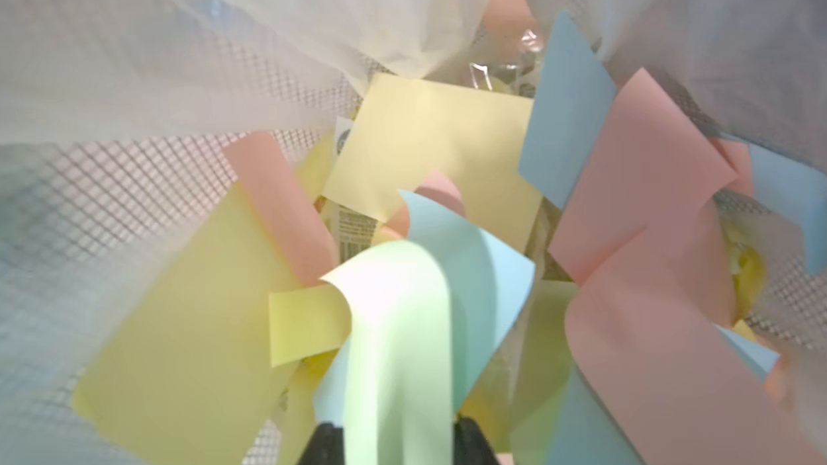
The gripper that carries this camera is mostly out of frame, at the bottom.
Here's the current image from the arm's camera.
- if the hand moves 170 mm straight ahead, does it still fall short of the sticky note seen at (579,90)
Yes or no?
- no
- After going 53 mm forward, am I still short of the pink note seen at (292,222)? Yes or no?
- yes
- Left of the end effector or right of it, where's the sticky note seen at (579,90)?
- right
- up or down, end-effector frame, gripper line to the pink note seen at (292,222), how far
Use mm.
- up 9 mm
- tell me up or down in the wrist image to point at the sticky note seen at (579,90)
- up
